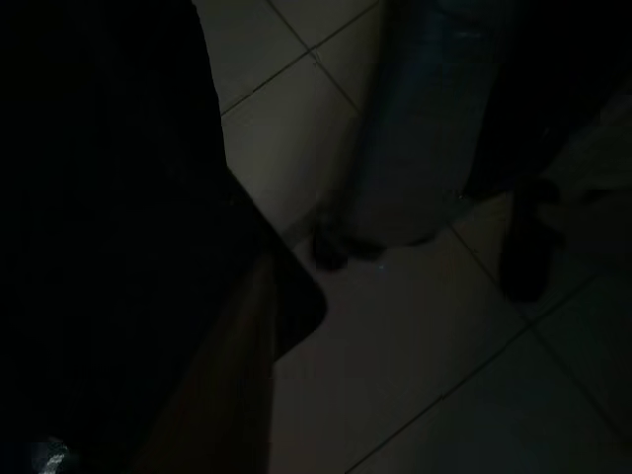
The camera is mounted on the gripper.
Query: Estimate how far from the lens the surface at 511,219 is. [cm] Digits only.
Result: 60.7
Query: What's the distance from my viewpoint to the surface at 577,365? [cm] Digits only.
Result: 57.9
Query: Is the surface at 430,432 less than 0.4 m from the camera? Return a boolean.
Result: False
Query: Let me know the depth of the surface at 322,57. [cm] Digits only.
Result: 65.4
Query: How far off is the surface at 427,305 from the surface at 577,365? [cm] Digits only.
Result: 23.6
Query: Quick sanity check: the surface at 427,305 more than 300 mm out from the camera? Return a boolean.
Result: True
